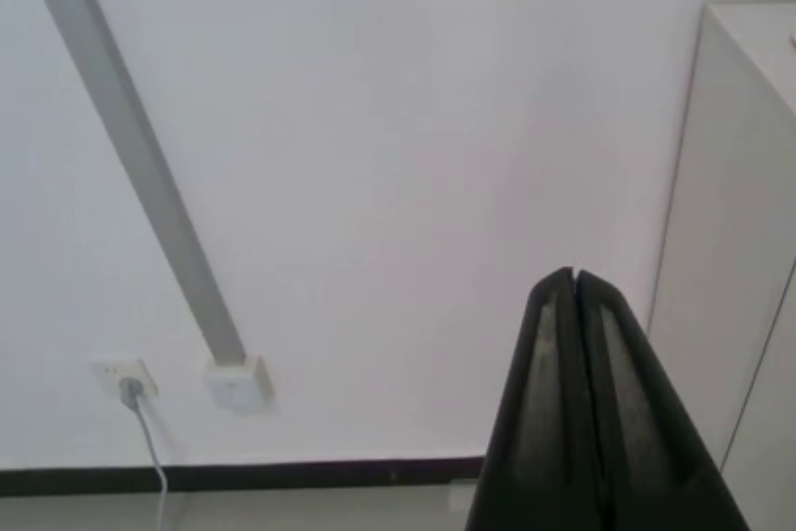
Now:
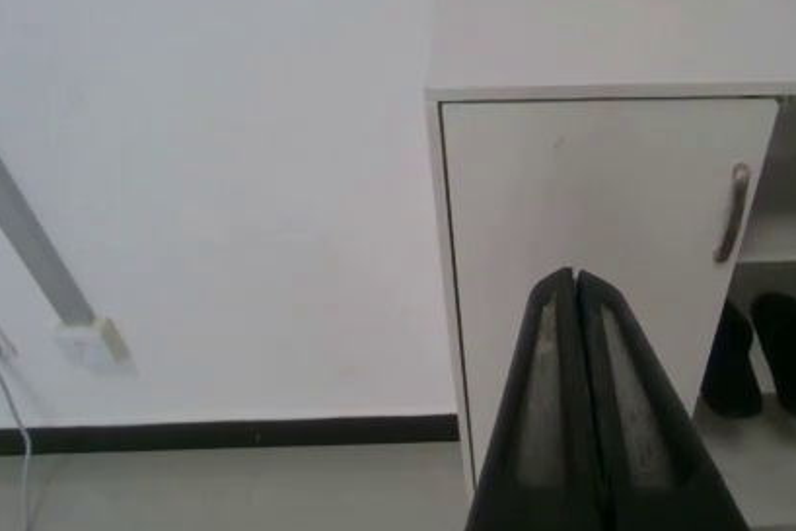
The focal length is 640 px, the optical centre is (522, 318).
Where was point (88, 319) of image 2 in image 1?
[240, 359]
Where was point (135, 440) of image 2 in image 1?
[268, 478]
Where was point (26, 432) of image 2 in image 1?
[161, 470]
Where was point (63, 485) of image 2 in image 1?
[196, 526]
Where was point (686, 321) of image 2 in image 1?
out of view
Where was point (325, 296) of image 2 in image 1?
[497, 334]
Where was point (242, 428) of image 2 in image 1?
[382, 466]
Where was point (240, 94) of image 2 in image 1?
[450, 124]
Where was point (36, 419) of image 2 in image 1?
[170, 457]
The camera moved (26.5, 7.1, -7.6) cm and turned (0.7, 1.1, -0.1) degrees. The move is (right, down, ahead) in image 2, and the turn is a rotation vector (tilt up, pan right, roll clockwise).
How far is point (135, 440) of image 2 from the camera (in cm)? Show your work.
Match in image 1: (268, 478)
Lens distortion: small
With the camera's turn undone = (268, 478) rotated by (-0.7, -1.1, 0.1) degrees = (253, 487)
Parallax in x = 253 − 135 = 118 px
Pixels from centre = 253 − 522 = -269 px
Depth = (focal length × move right − pixels from centre × move ahead) ÷ parallax = (640 × 26.5 − (-269) × (-7.6)) ÷ 118 = (16960 − 2044.4) ÷ 118 = 14915.6 ÷ 118 = 126.4 cm
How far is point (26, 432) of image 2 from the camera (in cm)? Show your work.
Match in image 1: (161, 470)
Lens distortion: small
With the camera's turn undone = (161, 470) rotated by (-0.7, -1.1, 0.1) degrees = (143, 479)
Parallax in x = 143 − 26 = 117 px
Pixels from centre = 143 − 522 = -379 px
Depth = (focal length × move right − pixels from centre × move ahead) ÷ parallax = (640 × 26.5 − (-379) × (-7.6)) ÷ 117 = (16960 − 2880.4) ÷ 117 = 14079.6 ÷ 117 = 120.3 cm
